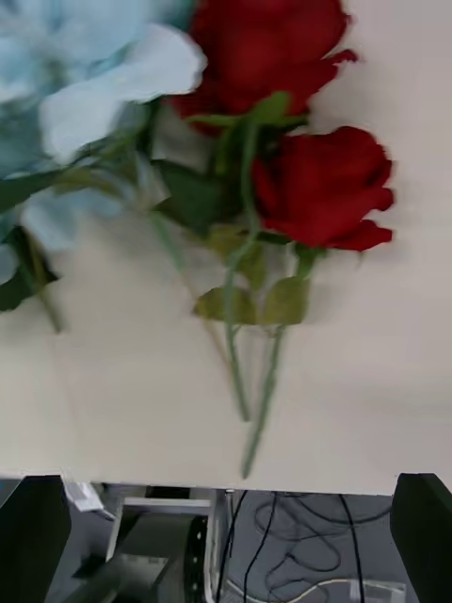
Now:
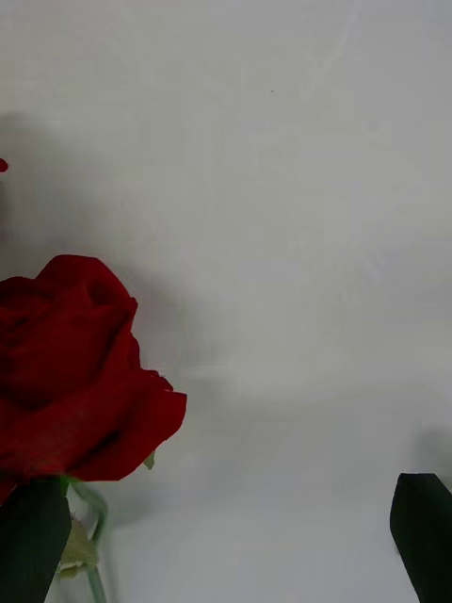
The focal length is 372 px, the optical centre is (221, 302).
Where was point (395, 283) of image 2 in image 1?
out of view
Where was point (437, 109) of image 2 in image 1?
out of view
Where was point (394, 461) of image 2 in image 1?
out of view
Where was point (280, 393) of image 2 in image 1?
[438, 260]
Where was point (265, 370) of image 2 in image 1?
[434, 240]
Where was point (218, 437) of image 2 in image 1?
[384, 280]
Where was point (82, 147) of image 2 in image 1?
[373, 54]
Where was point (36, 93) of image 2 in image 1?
[359, 13]
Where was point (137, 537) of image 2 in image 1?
[303, 336]
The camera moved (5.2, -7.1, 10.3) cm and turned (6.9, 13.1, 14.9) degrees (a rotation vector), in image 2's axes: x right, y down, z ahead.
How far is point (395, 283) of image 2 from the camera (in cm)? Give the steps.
Match in image 1: out of view, so can't triangulate
Depth by eye ≈ 17.1 cm
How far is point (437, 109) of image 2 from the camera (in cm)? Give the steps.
Match in image 1: out of view, so can't triangulate
Depth by eye ≈ 15.1 cm
